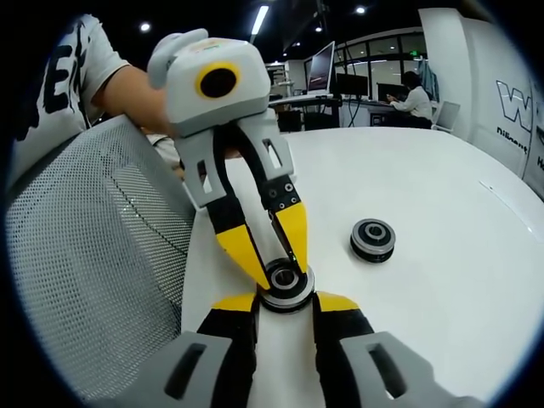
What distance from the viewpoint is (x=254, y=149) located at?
12.1cm

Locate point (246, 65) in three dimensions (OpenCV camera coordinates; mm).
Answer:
(-18, -79, 75)

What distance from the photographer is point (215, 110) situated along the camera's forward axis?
8.8 cm

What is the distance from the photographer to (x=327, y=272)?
14.0cm

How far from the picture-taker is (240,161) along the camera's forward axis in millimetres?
380

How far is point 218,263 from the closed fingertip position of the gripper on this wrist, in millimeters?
74

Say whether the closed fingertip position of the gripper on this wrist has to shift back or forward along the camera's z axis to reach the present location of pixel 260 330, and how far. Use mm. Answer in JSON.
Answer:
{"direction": "back", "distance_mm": 19}

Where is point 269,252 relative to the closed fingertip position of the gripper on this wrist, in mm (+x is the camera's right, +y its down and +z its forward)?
(-13, -20, 42)

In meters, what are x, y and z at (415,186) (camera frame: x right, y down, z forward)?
(0.217, -0.036, 0.227)

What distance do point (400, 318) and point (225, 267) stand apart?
157mm

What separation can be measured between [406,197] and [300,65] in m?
5.716

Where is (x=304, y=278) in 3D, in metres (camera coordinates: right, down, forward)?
(0.017, 0.049, 0.118)

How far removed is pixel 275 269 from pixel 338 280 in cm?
5.3

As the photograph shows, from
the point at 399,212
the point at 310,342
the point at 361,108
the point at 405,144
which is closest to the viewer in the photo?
the point at 310,342

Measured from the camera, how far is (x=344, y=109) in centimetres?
193.6

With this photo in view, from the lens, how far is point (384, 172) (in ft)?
0.899

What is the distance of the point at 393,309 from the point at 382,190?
0.175 metres

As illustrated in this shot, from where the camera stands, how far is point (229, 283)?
5.61 inches

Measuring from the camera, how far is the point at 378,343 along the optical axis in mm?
47

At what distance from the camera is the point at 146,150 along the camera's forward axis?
194 millimetres

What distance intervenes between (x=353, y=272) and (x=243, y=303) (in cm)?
9.4

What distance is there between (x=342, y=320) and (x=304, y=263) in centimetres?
5.2

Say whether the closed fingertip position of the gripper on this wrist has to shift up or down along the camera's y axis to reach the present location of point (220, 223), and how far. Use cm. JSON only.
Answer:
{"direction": "up", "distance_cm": 5.2}

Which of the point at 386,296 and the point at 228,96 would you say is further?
the point at 386,296

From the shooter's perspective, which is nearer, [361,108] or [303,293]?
[303,293]

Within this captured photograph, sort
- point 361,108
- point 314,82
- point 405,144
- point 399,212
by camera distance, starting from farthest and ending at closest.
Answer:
1. point 361,108
2. point 314,82
3. point 405,144
4. point 399,212

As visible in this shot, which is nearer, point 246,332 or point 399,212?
point 246,332
